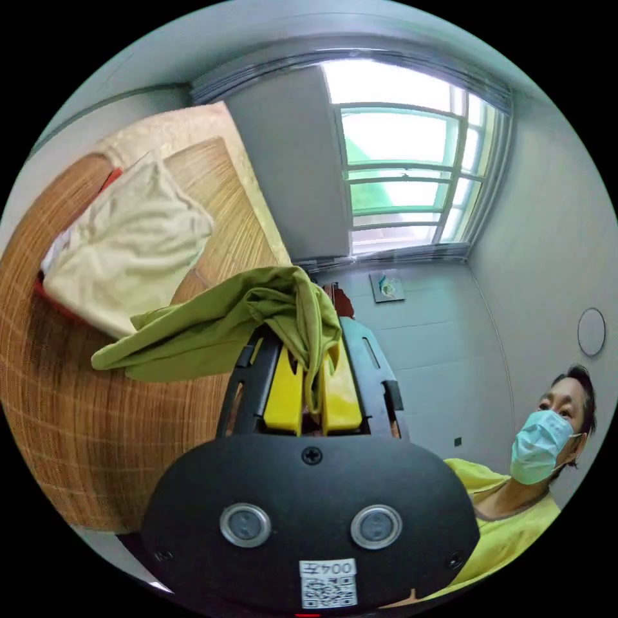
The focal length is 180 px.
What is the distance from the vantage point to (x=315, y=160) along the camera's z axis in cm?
142.6

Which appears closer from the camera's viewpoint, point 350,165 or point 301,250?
point 350,165

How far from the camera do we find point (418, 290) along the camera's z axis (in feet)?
8.67

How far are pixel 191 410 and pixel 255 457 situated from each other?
1.848ft

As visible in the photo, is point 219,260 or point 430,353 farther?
point 430,353

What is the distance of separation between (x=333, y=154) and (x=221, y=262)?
1.64m

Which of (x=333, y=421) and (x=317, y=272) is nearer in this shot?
(x=333, y=421)

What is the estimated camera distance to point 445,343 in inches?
87.11

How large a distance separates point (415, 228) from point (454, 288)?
1.21 metres

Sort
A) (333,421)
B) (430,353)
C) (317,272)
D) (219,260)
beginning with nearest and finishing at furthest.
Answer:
1. (333,421)
2. (219,260)
3. (430,353)
4. (317,272)

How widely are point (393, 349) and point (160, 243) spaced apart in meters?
2.61

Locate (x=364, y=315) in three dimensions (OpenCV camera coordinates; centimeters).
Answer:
(79.1, 0.5, 264.4)

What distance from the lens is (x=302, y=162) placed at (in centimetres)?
144.3

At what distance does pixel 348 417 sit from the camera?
0.06 metres

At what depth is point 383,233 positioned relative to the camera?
8.278 feet

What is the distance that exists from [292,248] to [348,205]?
1.03 metres

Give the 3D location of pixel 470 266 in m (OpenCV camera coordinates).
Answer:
(2.964, -0.902, 2.533)

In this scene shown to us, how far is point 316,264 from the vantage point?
2797 mm

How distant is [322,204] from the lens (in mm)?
1937

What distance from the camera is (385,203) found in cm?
207.9

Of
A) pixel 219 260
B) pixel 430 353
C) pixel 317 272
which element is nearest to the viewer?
pixel 219 260

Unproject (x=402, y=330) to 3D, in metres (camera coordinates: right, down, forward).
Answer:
(1.307, 0.219, 2.436)

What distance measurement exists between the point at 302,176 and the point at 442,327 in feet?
9.02
